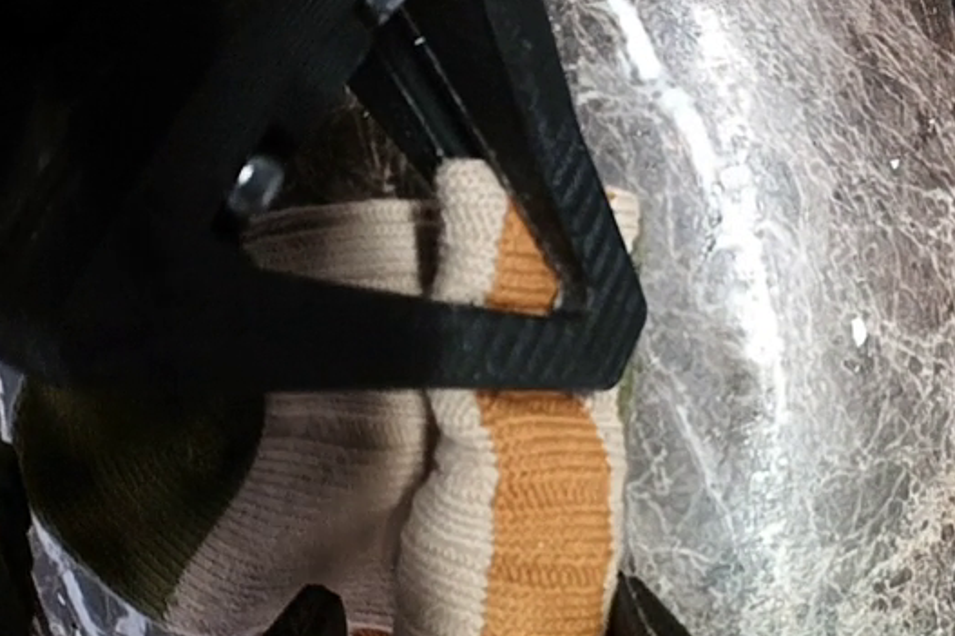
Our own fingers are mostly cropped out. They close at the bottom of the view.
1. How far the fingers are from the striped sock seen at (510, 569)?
2.1 cm in a straight line.
